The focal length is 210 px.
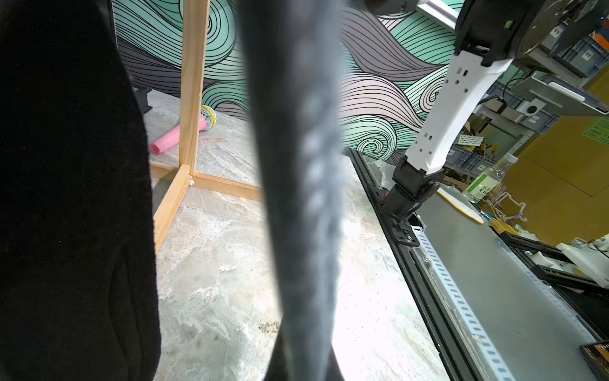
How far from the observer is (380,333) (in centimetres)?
30.5

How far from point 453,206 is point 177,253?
83.7cm

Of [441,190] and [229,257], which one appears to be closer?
[229,257]

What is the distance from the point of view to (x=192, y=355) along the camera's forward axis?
0.214 m

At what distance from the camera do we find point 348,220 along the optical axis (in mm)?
468

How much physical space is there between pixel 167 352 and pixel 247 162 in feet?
1.148

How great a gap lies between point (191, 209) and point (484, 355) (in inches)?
20.38

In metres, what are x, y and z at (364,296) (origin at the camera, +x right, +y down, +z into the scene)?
(0.103, 0.153, 0.341)

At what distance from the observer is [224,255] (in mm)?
303

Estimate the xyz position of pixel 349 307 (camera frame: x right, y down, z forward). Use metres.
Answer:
(0.072, 0.158, 0.317)

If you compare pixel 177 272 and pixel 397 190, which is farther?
pixel 397 190

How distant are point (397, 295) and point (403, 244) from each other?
5.34 inches

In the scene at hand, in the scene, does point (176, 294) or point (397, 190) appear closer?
point (176, 294)

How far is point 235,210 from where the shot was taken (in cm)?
36.9

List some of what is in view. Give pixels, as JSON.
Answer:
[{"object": "black insole", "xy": [66, 197]}]

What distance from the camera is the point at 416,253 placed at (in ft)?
1.535

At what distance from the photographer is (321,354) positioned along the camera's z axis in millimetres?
65

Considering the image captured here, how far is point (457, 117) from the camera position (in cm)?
35.8
